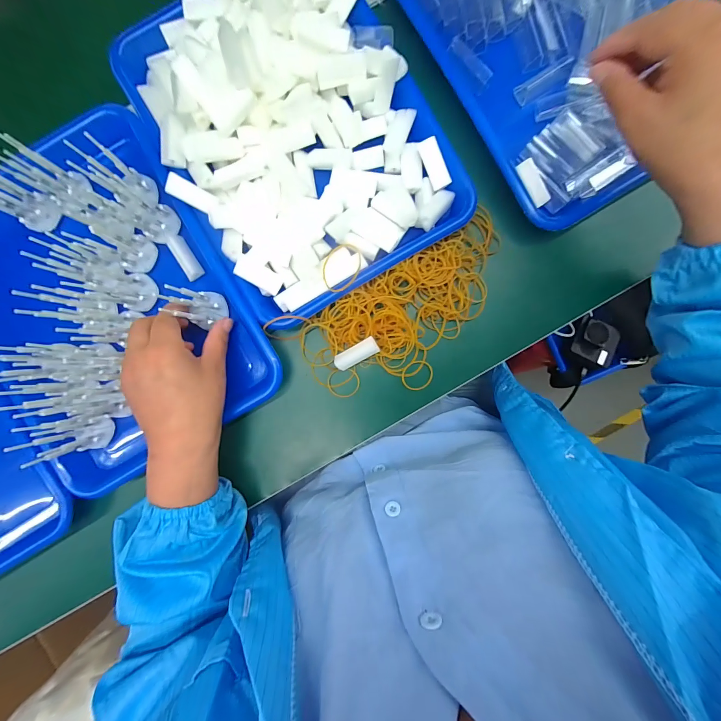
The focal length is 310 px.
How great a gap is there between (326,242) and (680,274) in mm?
313

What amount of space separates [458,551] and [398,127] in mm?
372

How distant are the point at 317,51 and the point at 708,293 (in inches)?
15.45

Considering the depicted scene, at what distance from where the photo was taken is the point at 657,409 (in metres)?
0.301

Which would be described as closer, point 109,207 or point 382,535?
point 382,535

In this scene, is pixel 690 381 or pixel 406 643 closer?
pixel 406 643

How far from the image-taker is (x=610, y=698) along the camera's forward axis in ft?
0.440

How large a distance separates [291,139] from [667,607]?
41.9 centimetres

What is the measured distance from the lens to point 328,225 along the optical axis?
304mm

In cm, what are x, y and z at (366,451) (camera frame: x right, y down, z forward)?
(0.6, 9.8, 33.7)

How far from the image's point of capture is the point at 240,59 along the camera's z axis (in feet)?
0.888

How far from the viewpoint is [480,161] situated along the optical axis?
1.152 feet

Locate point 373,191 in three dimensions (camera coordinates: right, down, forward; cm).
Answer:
(1.3, -17.1, 31.7)

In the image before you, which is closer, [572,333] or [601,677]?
[601,677]

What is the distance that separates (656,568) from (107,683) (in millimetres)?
383

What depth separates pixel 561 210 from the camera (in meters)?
0.323

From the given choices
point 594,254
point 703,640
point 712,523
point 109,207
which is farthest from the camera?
point 594,254

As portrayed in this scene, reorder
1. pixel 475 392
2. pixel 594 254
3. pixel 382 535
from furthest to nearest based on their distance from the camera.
pixel 475 392, pixel 594 254, pixel 382 535

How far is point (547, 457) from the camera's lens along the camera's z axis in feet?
0.719

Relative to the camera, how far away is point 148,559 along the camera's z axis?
0.255 meters

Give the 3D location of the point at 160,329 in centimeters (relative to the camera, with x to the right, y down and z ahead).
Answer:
(-17.2, -2.6, 27.0)

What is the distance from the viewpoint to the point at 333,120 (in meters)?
0.312

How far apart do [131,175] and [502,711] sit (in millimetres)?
471
